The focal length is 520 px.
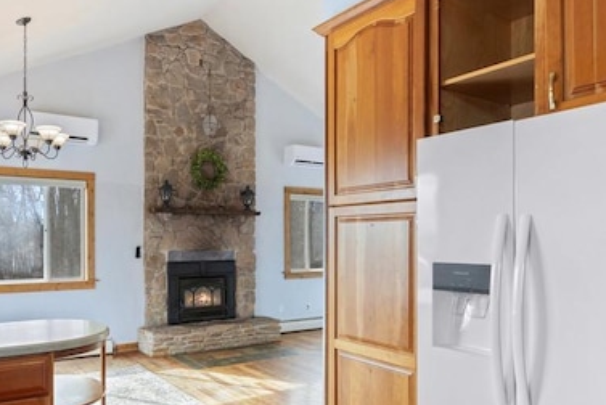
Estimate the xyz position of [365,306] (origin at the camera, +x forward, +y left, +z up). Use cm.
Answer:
(255, -29, -51)

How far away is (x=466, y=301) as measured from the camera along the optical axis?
2.04m

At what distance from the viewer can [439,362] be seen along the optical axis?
6.79 feet

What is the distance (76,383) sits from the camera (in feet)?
8.11

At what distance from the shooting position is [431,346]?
2.11 meters

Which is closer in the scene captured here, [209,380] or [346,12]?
[346,12]

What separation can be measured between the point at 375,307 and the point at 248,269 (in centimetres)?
470

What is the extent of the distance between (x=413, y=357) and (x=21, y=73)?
5.17 metres

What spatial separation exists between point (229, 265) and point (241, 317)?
725 millimetres

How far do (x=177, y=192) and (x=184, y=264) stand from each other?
3.01 ft

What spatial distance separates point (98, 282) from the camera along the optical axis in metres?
5.83

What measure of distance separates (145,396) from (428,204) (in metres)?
3.29

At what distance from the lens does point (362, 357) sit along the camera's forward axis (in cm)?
255

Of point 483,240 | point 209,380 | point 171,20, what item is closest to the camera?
point 483,240

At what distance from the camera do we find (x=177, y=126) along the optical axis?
655cm

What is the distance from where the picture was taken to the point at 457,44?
2.43 meters

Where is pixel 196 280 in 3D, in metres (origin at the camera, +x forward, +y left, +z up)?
(6.54, 1.37, -1.00)

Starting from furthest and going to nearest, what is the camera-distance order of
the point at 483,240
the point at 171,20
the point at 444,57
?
the point at 171,20 → the point at 444,57 → the point at 483,240

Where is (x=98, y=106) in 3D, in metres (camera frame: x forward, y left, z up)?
(5.97, 2.40, 1.12)

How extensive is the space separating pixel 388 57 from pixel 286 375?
3620 millimetres

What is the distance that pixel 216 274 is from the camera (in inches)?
264

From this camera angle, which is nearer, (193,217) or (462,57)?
(462,57)

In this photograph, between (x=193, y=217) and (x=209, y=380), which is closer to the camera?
(x=209, y=380)
